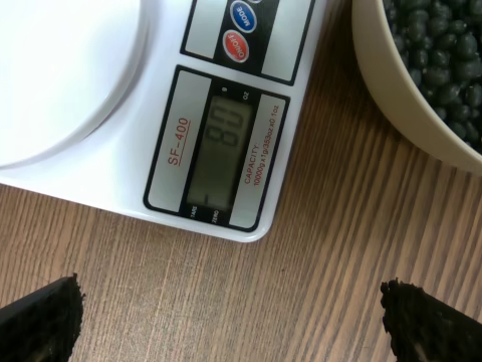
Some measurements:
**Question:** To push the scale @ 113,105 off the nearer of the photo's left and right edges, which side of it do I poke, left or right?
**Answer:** right

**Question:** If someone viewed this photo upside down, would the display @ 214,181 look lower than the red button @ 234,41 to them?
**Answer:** no

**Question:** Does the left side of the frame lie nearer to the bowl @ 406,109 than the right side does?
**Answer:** no

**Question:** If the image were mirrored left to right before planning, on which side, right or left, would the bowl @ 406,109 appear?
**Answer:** left

